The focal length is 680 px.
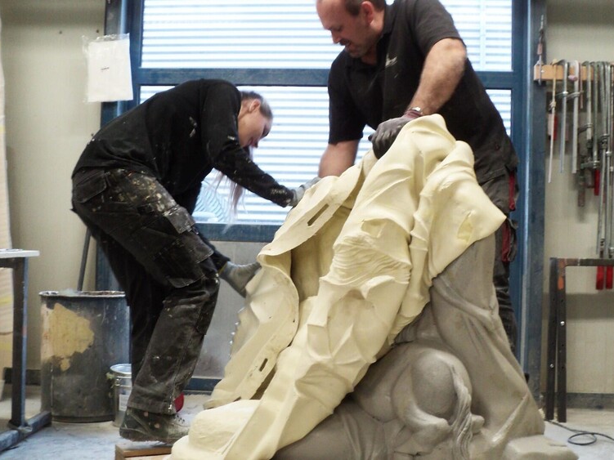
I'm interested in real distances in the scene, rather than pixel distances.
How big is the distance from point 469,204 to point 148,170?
1.45m

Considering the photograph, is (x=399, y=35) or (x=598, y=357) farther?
(x=598, y=357)

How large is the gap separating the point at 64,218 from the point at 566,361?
2.86 metres

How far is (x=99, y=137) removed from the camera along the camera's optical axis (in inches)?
101

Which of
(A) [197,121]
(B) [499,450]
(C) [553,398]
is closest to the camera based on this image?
(B) [499,450]

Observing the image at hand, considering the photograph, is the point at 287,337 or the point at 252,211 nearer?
the point at 287,337

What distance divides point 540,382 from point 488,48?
1.86 metres

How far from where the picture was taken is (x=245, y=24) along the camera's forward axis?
394cm

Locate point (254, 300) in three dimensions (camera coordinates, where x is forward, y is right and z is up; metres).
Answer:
(1.85, -0.14, -0.19)

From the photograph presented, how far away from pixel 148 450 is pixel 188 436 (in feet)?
2.48

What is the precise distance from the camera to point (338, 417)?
56.7 inches

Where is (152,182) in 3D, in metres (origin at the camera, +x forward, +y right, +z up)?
(2.44, -0.55, 0.17)

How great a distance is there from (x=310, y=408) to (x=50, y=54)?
3.27 metres

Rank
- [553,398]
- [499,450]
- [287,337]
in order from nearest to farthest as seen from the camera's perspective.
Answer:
[499,450], [287,337], [553,398]

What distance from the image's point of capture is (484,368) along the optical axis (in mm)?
1393

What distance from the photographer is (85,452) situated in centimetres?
282

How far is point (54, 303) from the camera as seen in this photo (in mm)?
3299

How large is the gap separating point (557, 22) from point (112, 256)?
268 cm

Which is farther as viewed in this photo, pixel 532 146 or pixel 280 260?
pixel 532 146

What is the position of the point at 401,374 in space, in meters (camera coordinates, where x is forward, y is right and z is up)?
(1.41, 0.20, -0.30)

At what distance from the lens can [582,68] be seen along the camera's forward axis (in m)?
3.49

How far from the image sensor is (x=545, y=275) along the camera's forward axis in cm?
367

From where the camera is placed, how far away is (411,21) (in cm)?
217
